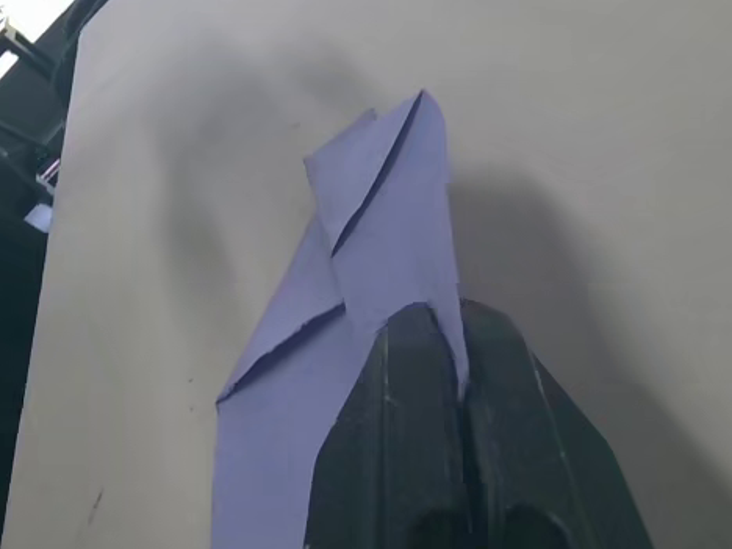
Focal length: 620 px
Let me know the depth of the paper seen at <358, 290>.
(A) 3 in
(B) 9 in
(C) 5 in
(D) 17 in

(C) 5 in

Could you estimate how far the spot at <703, 404> is from the camera?
(A) 4 in
(B) 2 in

(A) 4 in

From where this photo was taken, how far away is the spot at <313, 276>?
(A) 6 in
(B) 4 in

(A) 6 in

